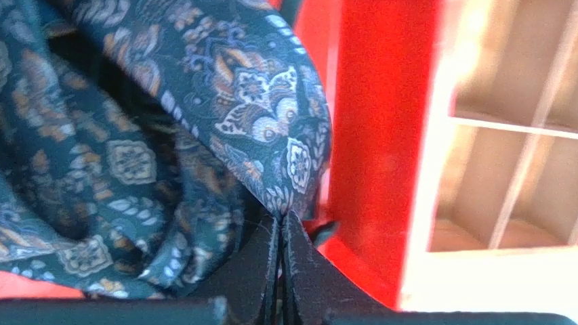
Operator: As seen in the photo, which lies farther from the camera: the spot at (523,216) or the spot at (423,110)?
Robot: spot at (523,216)
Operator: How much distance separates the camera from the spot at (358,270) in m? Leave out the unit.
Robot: 0.26
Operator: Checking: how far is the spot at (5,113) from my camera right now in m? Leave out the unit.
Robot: 0.14
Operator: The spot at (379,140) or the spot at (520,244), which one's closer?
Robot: spot at (379,140)
